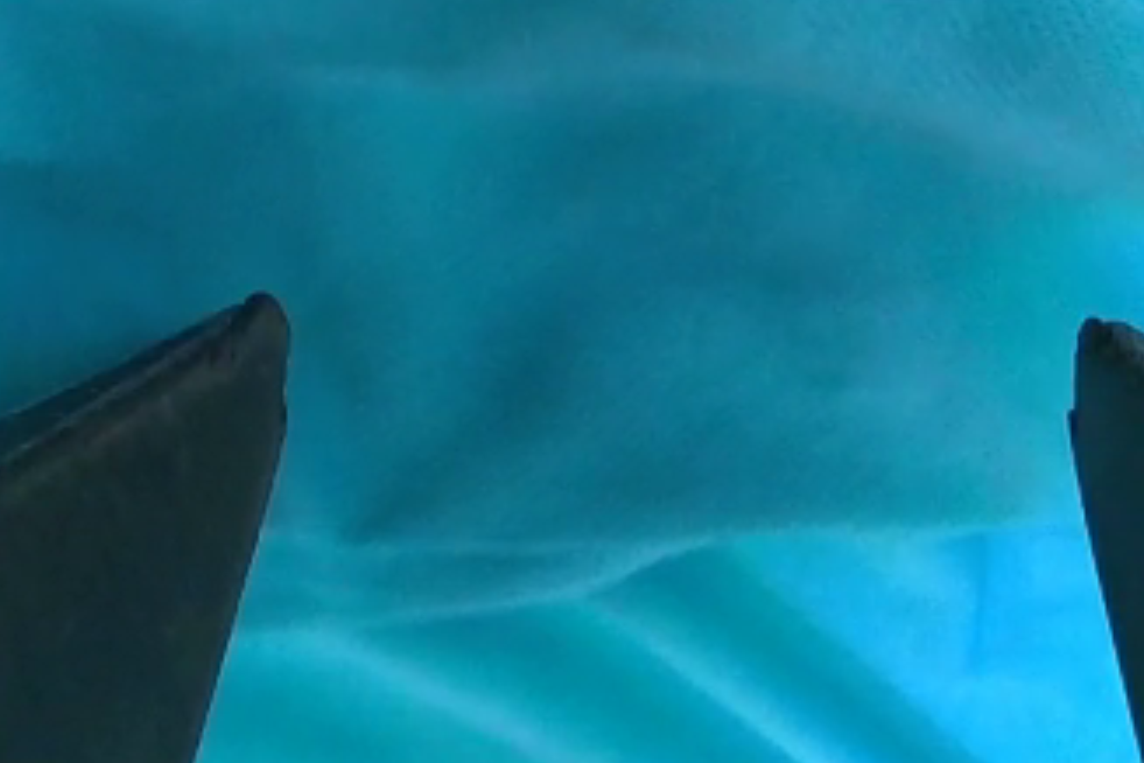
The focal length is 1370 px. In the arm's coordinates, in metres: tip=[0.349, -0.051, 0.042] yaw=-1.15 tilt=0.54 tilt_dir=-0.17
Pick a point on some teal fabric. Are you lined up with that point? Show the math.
Teal fabric: at (683, 75)
Spot straight below the gripper: (621, 242)
Offset right in the image: about 0.007 m
Offset up in the image: about 0.023 m
Image right, in the arm's axes = (cos(yaw), sin(yaw)) = (cos(-1.15), sin(-1.15)) = (0.408, -0.913)
Image up, in the arm's axes = (-sin(yaw), cos(yaw)) = (0.913, 0.408)
Move = offset right * image right + offset up * image up = 0.007 * (0.408, -0.913) + 0.023 * (0.913, 0.408) = (0.024, 0.003) m
Target = tip + move = (0.349, -0.051) + (0.024, 0.003) = (0.373, -0.048) m
Length of the move = sqrt(0.024^2 + 0.003^2) = 0.024 m
Lined up (within 0.02 m)? 0.024 >= 0.02, so no
